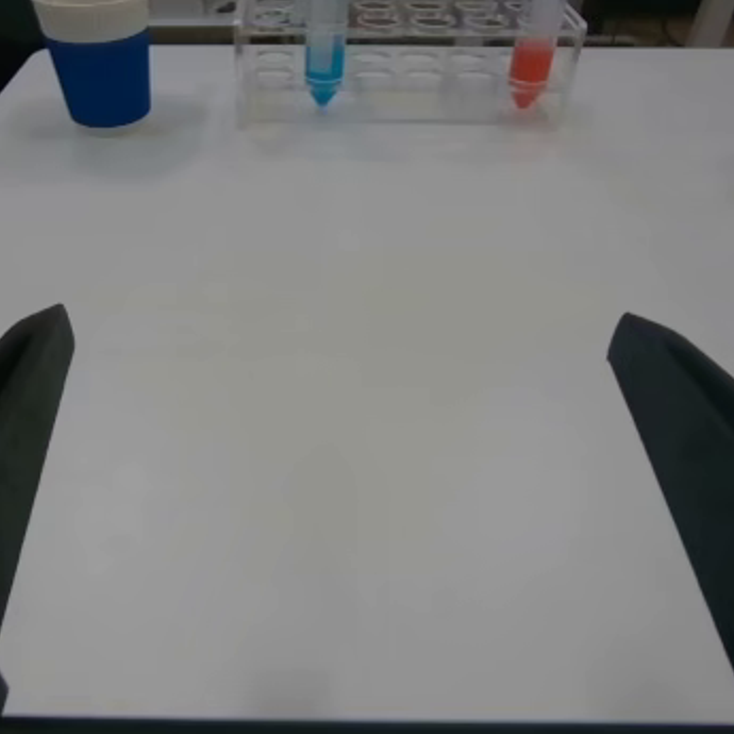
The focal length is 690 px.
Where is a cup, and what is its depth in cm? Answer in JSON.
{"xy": [111, 35], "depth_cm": 44.5}
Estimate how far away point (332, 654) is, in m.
0.225
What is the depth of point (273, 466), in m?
0.281
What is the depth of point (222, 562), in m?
0.249
